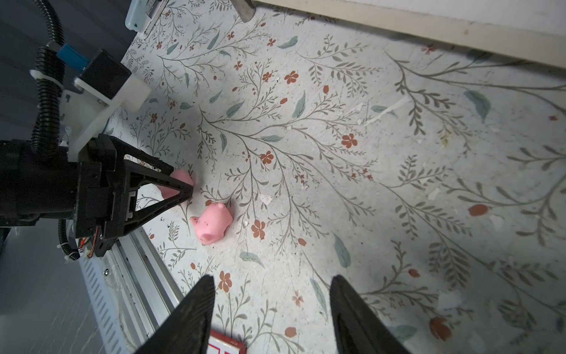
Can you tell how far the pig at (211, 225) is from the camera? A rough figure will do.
8 inches.
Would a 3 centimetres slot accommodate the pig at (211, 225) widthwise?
No.
